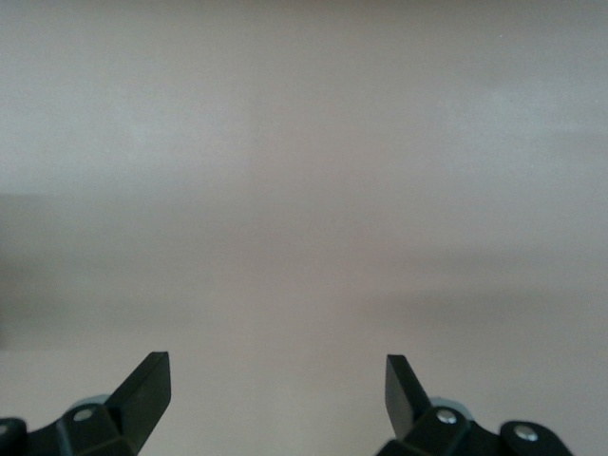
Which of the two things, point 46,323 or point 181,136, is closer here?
point 181,136

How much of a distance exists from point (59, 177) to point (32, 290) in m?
0.188

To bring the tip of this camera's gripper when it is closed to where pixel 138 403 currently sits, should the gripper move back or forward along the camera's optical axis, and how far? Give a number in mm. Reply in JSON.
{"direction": "back", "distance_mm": 43}

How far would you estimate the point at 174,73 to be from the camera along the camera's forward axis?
52.9cm

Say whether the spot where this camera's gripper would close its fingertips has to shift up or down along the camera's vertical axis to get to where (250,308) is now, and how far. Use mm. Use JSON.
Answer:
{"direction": "down", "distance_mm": 64}

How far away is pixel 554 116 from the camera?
53.0 centimetres

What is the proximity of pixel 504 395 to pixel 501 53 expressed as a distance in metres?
0.529

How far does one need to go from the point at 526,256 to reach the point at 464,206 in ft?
0.418

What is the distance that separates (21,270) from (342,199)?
0.516 metres

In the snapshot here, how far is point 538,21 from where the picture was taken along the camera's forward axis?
512 mm

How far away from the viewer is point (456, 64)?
0.522 meters

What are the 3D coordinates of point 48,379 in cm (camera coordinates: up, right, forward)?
(-24.8, -42.5, 60.0)

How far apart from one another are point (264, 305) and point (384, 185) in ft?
0.854

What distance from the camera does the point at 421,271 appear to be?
56.6 cm

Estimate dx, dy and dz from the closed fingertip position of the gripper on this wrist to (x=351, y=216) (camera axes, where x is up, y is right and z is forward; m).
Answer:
(0.080, 0.079, 0.392)

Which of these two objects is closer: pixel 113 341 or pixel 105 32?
pixel 105 32

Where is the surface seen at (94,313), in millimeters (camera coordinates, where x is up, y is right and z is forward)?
(-134, -339, 583)

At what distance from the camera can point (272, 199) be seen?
553 millimetres

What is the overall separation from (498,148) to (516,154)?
0.029 metres

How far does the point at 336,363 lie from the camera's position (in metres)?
0.590

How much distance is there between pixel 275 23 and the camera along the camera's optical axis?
20.37 inches

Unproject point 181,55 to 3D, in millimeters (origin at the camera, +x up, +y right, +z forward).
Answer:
(250, -179, 525)

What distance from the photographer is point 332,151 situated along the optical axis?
0.542 meters

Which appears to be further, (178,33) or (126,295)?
(126,295)

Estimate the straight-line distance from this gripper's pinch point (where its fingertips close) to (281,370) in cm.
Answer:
46.1
